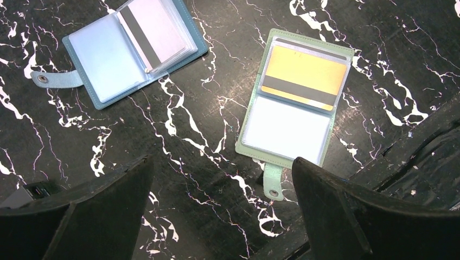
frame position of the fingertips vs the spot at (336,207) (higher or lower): higher
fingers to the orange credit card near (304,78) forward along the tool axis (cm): 13.8
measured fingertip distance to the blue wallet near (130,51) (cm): 21.5
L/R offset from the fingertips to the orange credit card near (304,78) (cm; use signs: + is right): +9.3
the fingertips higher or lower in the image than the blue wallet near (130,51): lower
